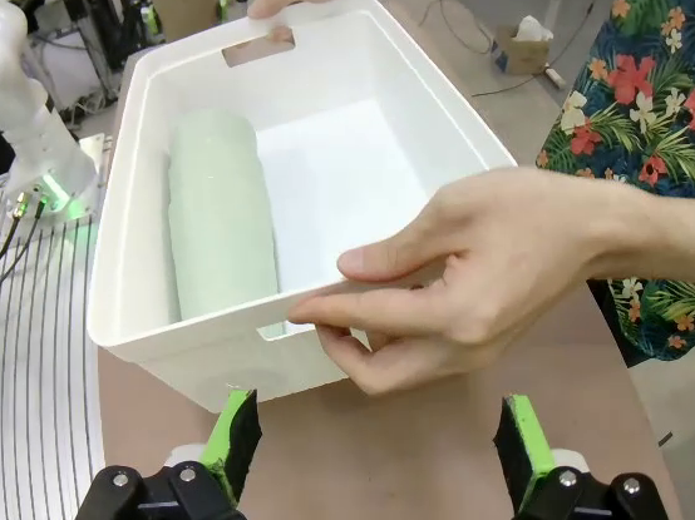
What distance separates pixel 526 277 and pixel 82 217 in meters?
0.846

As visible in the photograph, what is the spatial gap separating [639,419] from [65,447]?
0.777 m

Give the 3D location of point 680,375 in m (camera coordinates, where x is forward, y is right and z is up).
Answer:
(1.328, 1.246, -0.429)

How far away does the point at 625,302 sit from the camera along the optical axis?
0.482 meters

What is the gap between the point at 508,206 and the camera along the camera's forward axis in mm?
173

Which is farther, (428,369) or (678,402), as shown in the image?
(678,402)

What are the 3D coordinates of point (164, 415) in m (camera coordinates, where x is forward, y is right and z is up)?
(0.445, -0.199, -0.169)

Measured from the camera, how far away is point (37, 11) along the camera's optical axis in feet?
6.139

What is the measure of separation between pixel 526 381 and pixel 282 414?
0.262 m

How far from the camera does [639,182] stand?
0.423 metres

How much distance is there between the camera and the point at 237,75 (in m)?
0.441

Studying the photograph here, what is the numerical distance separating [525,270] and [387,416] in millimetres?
313

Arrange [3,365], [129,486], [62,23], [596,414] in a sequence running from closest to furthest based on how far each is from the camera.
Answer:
1. [129,486]
2. [596,414]
3. [3,365]
4. [62,23]

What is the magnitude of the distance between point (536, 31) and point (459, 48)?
1.561ft

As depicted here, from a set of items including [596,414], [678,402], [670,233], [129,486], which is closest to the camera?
[129,486]

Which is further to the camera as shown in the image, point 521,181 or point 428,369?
point 428,369

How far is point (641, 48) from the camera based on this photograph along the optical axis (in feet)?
1.206

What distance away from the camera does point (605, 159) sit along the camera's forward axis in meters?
0.474

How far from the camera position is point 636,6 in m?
0.355

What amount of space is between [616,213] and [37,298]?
85.6 cm

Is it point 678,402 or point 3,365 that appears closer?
point 3,365

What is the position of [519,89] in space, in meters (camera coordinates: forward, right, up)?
(2.167, 0.915, 0.908)

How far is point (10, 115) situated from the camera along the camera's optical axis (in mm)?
592
